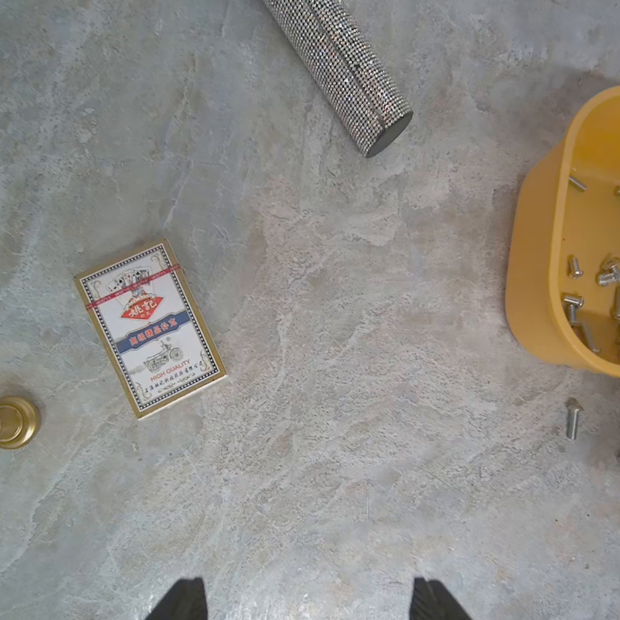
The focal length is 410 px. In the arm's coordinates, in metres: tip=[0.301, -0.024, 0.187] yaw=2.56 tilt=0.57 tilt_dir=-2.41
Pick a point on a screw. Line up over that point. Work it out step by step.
Screw: at (572, 404)
Going straight down, the gripper lands at: (274, 461)
Gap right in the image ≈ 0.213 m
Gap up in the image ≈ 0.031 m
Image right, in the arm's axes = (cos(yaw), sin(yaw)) = (cos(2.56), sin(2.56)) = (-0.836, 0.549)
Image up, in the arm's axes = (-sin(yaw), cos(yaw)) = (-0.549, -0.836)
Move = gap right · image right + gap up · image up = 0.213 · (-0.836, 0.549) + 0.031 · (-0.549, -0.836) = (-0.195, 0.091) m
New position = tip + move = (0.301, -0.024) + (-0.195, 0.091) = (0.106, 0.067) m
Length of the move = √((-0.195)² + 0.091²) = 0.215 m
Lined up before the move (within 0.02 m)? 0.215 ≥ 0.02, so no
